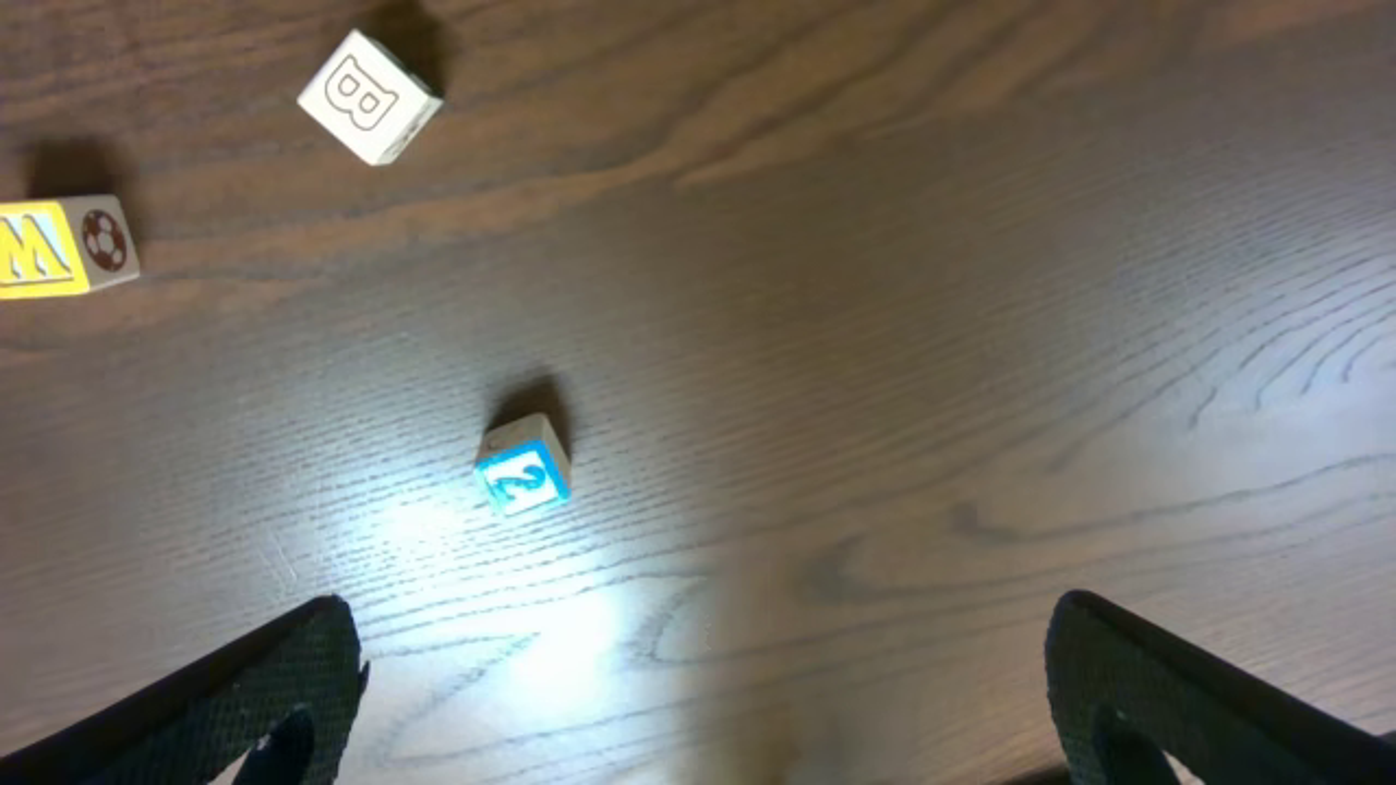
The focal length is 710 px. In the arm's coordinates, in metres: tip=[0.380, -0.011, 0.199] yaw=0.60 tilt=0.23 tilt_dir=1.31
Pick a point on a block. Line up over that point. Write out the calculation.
Block: pixel (371, 101)
Where the gripper would land: (607, 334)
Error right in the picture ≈ -0.075 m
Error up in the picture ≈ 0.087 m
Picture right, in the arm's axes = (cos(yaw), sin(yaw)) = (cos(0.60), sin(0.60)) = (0.825, 0.565)
Picture up, in the arm's axes = (-sin(yaw), cos(yaw)) = (-0.565, 0.825)
Move = error right · picture right + error up · picture up = -0.075 · (0.825, 0.565) + 0.087 · (-0.565, 0.825) = (-0.111, 0.029) m
New position = tip + move = (0.380, -0.011) + (-0.111, 0.029) = (0.269, 0.018) m
Distance to move = √((-0.111)² + 0.029²) = 0.115 m
Lined up to begin with (within 0.02 m)? 0.115 ≥ 0.02, so no
